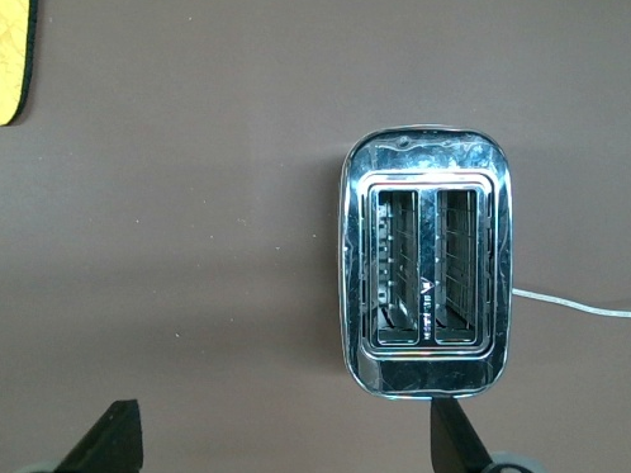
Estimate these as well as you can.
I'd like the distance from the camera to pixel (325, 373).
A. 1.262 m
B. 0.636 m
B. 0.636 m
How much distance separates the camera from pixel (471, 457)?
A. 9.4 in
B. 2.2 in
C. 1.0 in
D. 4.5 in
D. 4.5 in
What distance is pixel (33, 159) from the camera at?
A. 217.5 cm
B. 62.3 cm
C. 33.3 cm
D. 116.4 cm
B. 62.3 cm
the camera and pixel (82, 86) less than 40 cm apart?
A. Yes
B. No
B. No
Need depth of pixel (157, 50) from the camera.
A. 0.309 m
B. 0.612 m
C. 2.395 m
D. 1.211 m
B. 0.612 m
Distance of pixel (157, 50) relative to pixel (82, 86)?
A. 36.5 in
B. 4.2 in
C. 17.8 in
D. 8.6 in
B. 4.2 in
